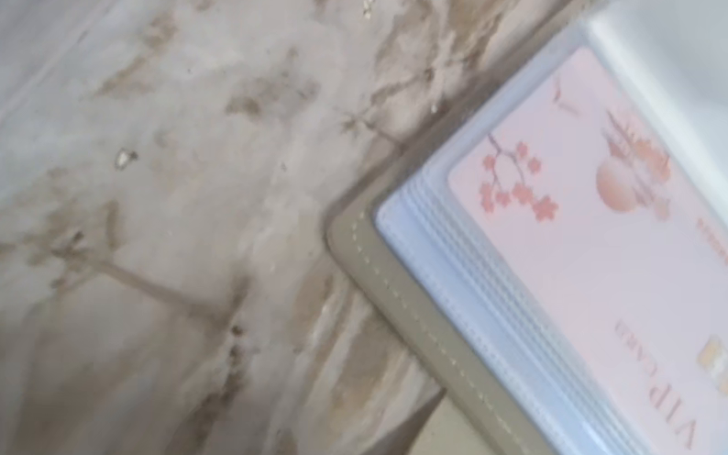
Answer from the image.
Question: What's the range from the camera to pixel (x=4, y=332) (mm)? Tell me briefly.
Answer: Roughly 110 millimeters from the viewpoint.

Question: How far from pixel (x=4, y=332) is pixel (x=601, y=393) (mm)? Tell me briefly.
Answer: About 115 millimeters apart.

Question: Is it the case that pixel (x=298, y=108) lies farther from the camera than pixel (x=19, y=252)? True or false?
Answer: True

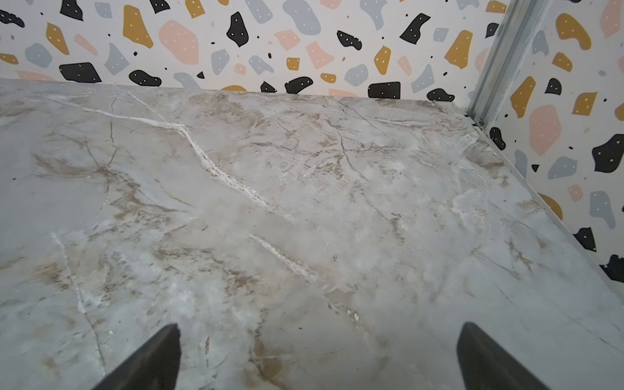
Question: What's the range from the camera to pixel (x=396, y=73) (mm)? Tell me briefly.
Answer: Roughly 452 millimeters from the viewpoint.

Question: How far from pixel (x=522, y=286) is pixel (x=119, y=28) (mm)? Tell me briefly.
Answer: About 577 millimeters apart.

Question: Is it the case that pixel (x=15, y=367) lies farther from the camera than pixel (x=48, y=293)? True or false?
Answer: False

